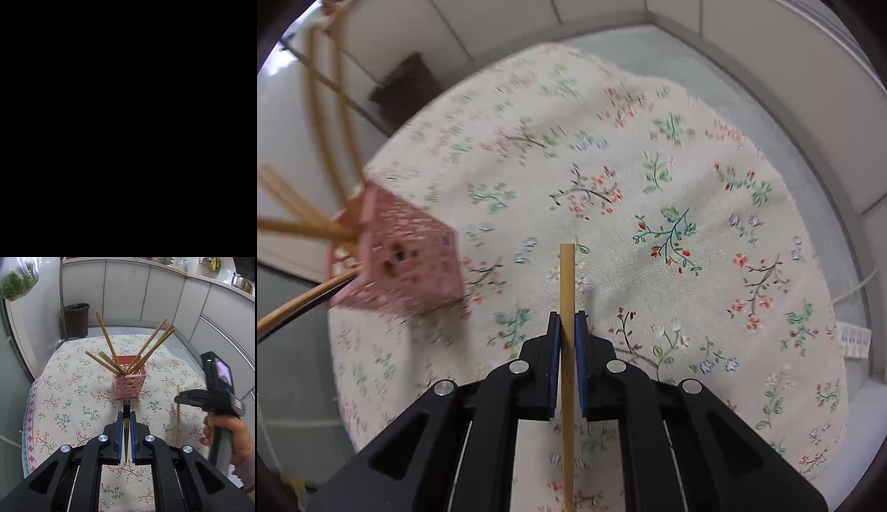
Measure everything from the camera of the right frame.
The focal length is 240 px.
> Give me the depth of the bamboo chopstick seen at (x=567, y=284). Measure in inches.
4.7
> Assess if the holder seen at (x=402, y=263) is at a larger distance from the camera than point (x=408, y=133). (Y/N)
N.
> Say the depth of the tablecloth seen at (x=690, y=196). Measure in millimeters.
156
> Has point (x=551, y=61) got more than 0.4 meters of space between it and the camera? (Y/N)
N.
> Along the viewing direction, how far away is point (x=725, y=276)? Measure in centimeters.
13.9
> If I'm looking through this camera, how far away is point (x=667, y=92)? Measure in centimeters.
19.4
